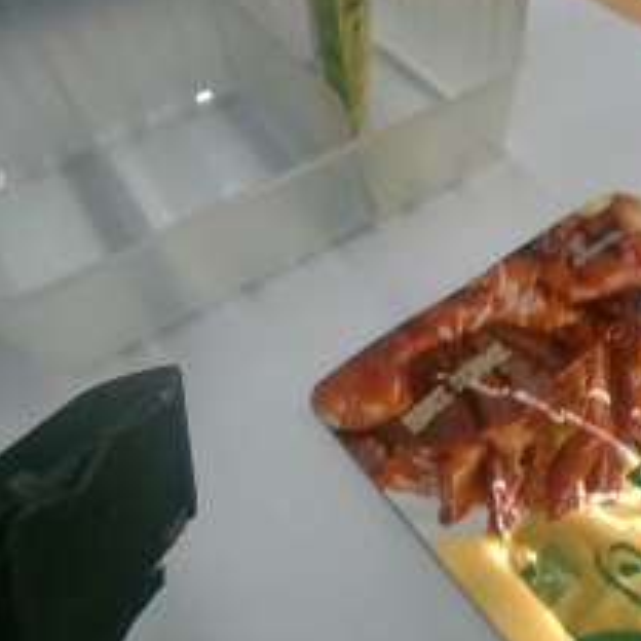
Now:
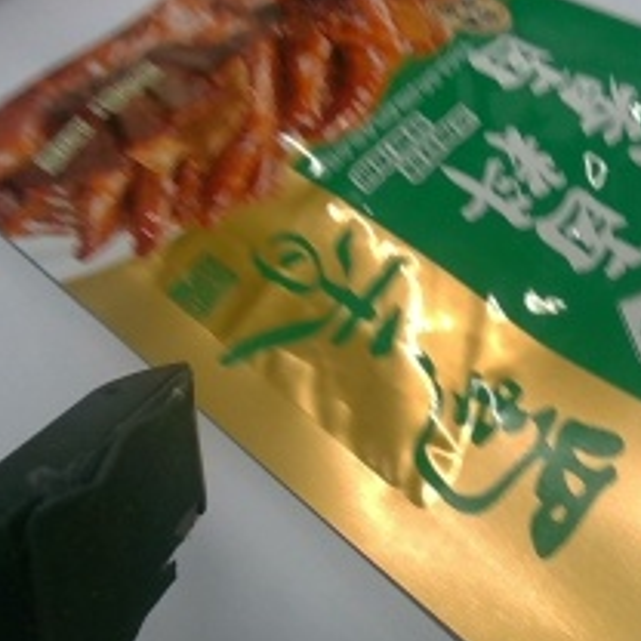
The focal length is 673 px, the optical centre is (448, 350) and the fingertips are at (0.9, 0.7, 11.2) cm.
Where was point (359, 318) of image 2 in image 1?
out of view
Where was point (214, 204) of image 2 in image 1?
[560, 499]
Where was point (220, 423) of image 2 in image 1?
out of view
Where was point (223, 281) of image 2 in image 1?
[568, 575]
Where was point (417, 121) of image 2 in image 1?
out of view
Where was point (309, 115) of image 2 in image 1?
out of view
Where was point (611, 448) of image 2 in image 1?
out of view
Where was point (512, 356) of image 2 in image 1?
out of view
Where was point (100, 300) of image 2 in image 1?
[460, 566]
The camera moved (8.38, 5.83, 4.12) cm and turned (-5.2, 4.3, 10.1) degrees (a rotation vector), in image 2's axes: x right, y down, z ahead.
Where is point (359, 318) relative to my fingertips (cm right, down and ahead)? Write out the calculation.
Same point in image 1: out of view, so can't triangulate
Depth by eye ≈ 15.2 cm
Right of the camera = (x - centre x) * depth / focal length = (359 - 448) * 15.2 / 673 = -2.0 cm
Down from the camera = (y - centre y) * depth / focal length = (318 - 350) * 15.2 / 673 = -0.7 cm
Offset = (right, down, depth) - fingertips = (-2.0, -0.7, 15.2) - (0.9, 0.7, 11.2) = (-2.9, -1.4, 4.0) cm
Between the fingers? no
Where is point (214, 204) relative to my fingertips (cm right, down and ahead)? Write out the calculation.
Same point in image 1: (560, 499)
Lens distortion: small
Corrected for the turn = (560, 499) rotated by (5.2, -4.3, -10.1) degrees = (526, 418)
Disparity in x = 526 - 214 = 312 px
Pixels from centre = 526 - 448 = 78 px
Depth = (focal length * move right - pixels from centre * move ahead) / disparity = (673 * 8.38 - 78 * 4.12) / 312 = (5639.74 - 321.36) / 312 = 5318.38 / 312 = 17.0 cm
Right of the camera = (x - centre x) * depth / focal length = (214 - 448) * 17.0 / 673 = -5.9 cm
Down from the camera = (y - centre y) * depth / focal length = (204 - 350) * 17.0 / 673 = -3.7 cm
Offset = (right, down, depth) - fingertips = (-5.9, -3.7, 17.0) - (0.9, 0.7, 11.2) = (-6.8, -4.4, 5.8) cm
Between the fingers? no
